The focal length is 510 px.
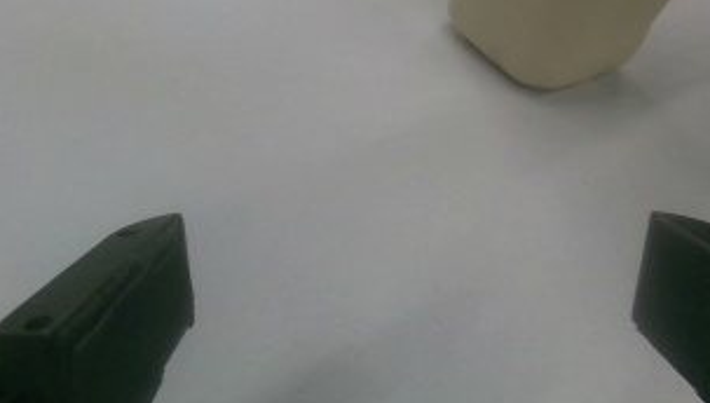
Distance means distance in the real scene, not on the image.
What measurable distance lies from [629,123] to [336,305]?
17.4 centimetres

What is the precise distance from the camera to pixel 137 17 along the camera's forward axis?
0.240 m

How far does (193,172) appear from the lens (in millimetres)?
182

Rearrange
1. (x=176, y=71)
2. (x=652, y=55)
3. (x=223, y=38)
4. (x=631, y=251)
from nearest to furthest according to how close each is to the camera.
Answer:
(x=631, y=251) < (x=176, y=71) < (x=223, y=38) < (x=652, y=55)

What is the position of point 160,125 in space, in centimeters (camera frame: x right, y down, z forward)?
(-7.4, -2.9, 19.5)

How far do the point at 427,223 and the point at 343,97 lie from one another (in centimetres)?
7.3

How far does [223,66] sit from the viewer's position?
0.224m

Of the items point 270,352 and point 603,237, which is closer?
point 270,352

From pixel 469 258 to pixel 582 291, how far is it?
3.9cm

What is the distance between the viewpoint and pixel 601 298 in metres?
0.169

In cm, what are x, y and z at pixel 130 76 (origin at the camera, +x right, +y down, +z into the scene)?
(-9.4, -5.2, 21.2)

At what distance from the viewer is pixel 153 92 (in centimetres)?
20.6

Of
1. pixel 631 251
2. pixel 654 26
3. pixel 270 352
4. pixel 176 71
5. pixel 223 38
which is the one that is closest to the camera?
pixel 270 352

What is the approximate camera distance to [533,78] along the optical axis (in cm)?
23.4

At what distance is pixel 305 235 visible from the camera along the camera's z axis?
0.557ft

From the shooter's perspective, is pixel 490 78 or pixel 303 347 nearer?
pixel 303 347

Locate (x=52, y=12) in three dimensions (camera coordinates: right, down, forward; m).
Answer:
(-0.139, -0.087, 0.233)

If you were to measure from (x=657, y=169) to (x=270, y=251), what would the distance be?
170 millimetres

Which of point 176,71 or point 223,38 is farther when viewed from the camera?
point 223,38

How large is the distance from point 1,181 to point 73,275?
12.4 cm

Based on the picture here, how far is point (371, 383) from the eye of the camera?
14.0cm

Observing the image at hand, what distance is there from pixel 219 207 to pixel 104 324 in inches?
4.28

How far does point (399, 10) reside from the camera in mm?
278
